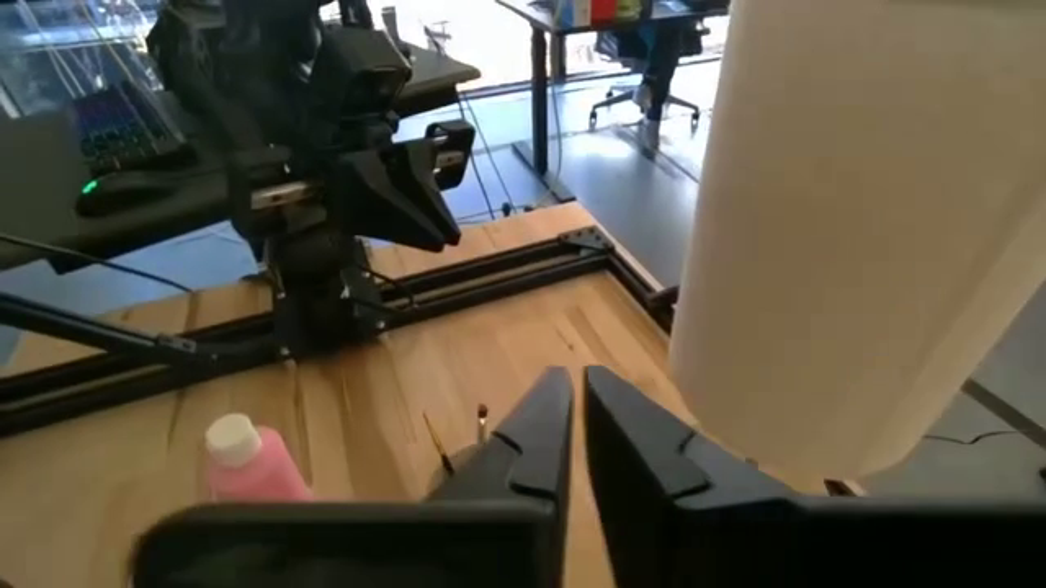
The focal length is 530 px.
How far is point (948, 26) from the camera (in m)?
0.150
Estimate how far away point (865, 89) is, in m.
0.171
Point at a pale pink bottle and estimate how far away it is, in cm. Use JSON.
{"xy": [252, 471], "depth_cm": 33.7}
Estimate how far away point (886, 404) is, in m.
0.247
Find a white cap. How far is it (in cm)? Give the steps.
Position in the image: (234, 440)
Endpoints: (219, 418), (245, 463)
Span in pixels = √((245 - 219)² + (463 - 418)²) = 52 px
Physical span ≈ 3.4 cm
Distance = focal length · physical span / span in pixels = 530 · 3.4 / 52 = 34.7 cm
